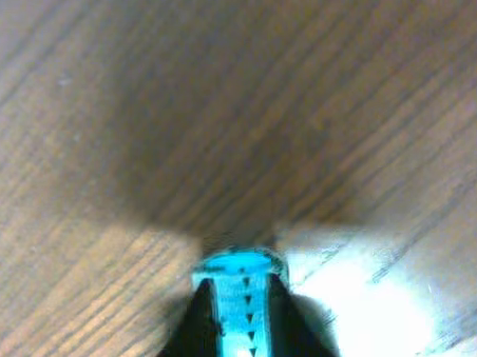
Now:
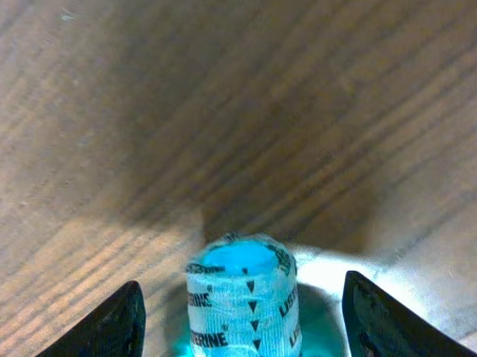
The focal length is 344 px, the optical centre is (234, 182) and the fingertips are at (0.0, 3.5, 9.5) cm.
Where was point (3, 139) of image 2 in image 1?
[13, 192]
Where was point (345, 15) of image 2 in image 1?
[309, 64]
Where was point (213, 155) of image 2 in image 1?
[204, 194]
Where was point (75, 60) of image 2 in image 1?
[74, 118]
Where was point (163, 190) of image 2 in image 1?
[160, 227]
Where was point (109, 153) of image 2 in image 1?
[109, 198]
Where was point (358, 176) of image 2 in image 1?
[335, 205]
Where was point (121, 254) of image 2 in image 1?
[126, 290]
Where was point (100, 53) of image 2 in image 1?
[96, 110]
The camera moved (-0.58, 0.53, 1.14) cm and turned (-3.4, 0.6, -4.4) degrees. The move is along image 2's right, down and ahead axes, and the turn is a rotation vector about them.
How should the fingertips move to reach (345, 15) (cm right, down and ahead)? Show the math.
Match in image 1: (309, 64)
Lens distortion: small
Without the rotation = (309, 64) rotated by (3.4, -0.6, 4.4) degrees = (317, 47)
Parallax in y = 47 - 15 = 32 px
Pixels from centre = 47 - 182 = -135 px
Depth = (focal length · move down - pixels from centre · move ahead) / parallax = (344 · 0.53 - (-135) · 1.14) / 32 = (182.32 - (-153.9)) / 32 = 336.22 / 32 = 10.5 cm
Right of the camera = (x - centre x) · depth / focal length = (345 - 234) · 10.5 / 344 = 3.4 cm
Down from the camera = (y - centre y) · depth / focal length = (15 - 182) · 10.5 / 344 = -5.1 cm
From the fingertips = (right, down, depth) - fingertips = (3.4, -5.1, 10.5) - (0.0, 3.5, 9.5) = (3.4, -8.6, 1.0) cm
Between the fingers? no
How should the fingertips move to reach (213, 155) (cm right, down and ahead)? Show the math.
Match in image 1: (204, 194)
Lens distortion: small
Without the rotation = (204, 194) rotated by (3.4, -0.6, 4.4) degrees = (200, 171)
Parallax in y = 171 - 155 = 16 px
Pixels from centre = 171 - 182 = -11 px
Depth = (focal length · move down - pixels from centre · move ahead) / parallax = (344 · 0.53 - (-11) · 1.14) / 16 = (182.32 - (-12.54)) / 16 = 194.86 / 16 = 12.2 cm
Right of the camera = (x - centre x) · depth / focal length = (213 - 234) · 12.2 / 344 = -0.7 cm
Down from the camera = (y - centre y) · depth / focal length = (155 - 182) · 12.2 / 344 = -1.0 cm
From the fingertips = (right, down, depth) - fingertips = (-0.7, -1.0, 12.2) - (0.0, 3.5, 9.5) = (-0.7, -4.5, 2.7) cm
Between the fingers? no
